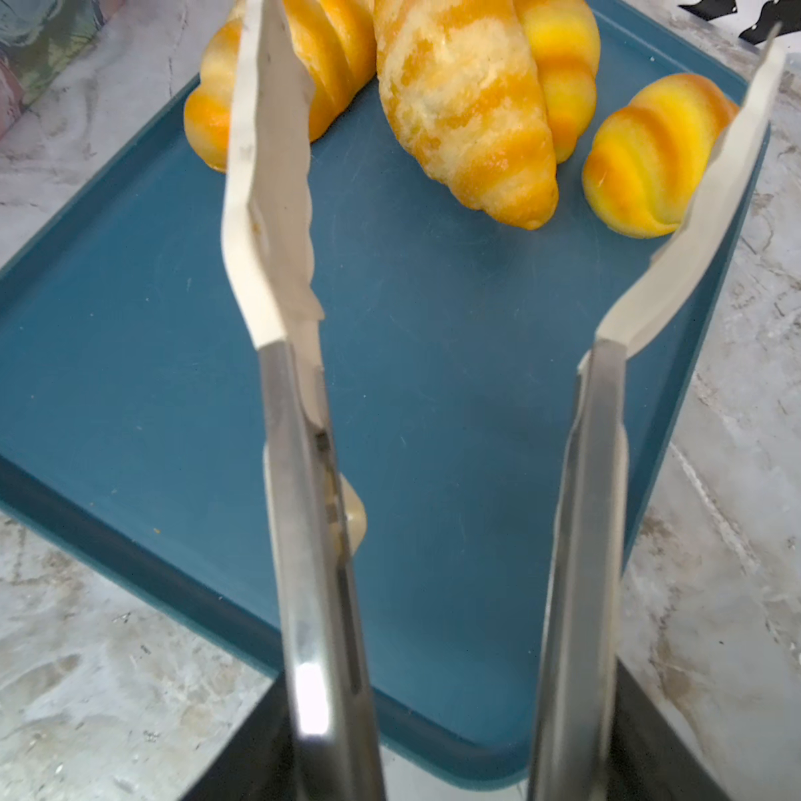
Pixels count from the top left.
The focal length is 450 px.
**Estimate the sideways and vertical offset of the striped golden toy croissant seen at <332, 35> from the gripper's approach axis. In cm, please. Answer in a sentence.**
To center the striped golden toy croissant seen at <332, 35> on the tool axis, the gripper moves 5.3 cm left and 13.4 cm up.

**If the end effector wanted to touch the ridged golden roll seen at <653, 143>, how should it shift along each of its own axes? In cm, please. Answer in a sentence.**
The TCP reaches the ridged golden roll seen at <653, 143> after a tool-frame translation of 9.4 cm right, 9.2 cm up and 17.1 cm forward.

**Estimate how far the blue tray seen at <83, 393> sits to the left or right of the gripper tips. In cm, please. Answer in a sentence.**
The left/right displacement of the blue tray relative to the tool tip is 14.4 cm left.

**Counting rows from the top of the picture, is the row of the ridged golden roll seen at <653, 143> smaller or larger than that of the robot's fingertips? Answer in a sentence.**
The row number is smaller for the ridged golden roll seen at <653, 143>.

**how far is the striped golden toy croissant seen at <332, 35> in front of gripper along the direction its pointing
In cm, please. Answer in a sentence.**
Only counting the approach direction, the striped golden toy croissant seen at <332, 35> is forward of the fingertip plane by 19.3 cm.

